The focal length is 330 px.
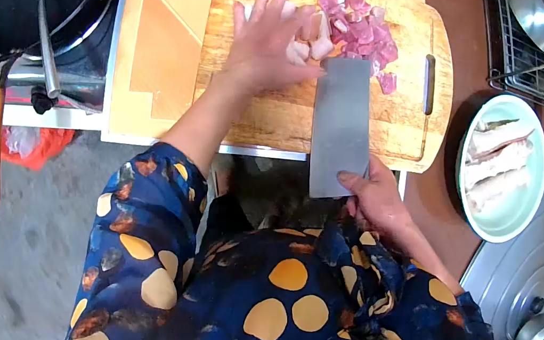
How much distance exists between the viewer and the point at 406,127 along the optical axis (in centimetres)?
46.8

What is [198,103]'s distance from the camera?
356mm

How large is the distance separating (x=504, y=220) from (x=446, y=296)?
0.366 metres

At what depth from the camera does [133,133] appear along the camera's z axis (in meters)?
0.436

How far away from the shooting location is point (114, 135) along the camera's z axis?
429 millimetres

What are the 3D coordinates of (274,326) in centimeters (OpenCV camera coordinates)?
(0.3, 10.1, 19.5)

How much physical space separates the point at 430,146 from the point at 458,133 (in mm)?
90

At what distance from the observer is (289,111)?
0.447 meters

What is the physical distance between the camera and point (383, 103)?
0.460 metres

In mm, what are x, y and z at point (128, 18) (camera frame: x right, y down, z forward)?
(-210, -225, 417)

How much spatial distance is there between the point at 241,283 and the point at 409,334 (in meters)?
0.136

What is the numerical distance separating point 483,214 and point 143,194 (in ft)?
1.728

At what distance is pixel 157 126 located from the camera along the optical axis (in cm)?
43.9

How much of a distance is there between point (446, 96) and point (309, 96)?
236 millimetres

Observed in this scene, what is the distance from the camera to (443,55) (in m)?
0.465

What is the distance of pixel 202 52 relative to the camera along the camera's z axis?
417 mm

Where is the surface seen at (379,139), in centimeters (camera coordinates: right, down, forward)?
(15.8, -4.3, 46.2)

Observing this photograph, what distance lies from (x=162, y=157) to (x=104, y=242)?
0.103m
